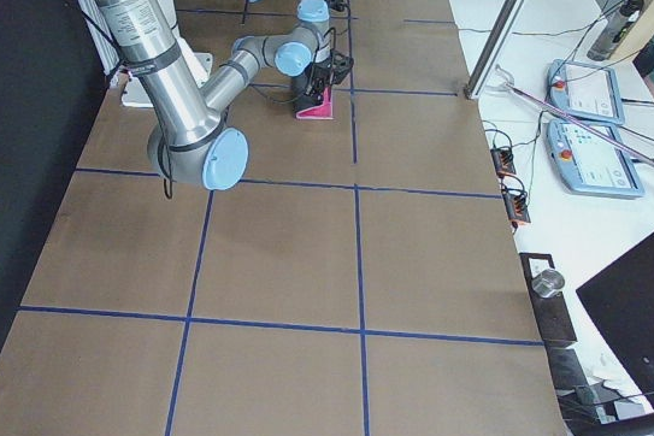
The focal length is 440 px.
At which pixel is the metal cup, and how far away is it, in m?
(547, 283), 1.077 m
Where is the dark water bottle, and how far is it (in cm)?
(631, 7), 156.6 cm
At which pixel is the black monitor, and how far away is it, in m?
(623, 299), 0.879 m
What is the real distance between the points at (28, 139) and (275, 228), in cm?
69.7
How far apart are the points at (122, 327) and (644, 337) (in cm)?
106.7
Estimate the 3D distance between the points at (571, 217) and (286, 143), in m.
0.863
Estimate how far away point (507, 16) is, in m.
1.194
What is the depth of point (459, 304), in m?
1.042
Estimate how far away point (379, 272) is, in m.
1.090
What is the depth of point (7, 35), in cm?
103.8
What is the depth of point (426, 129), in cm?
136.3
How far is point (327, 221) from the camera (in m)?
1.174
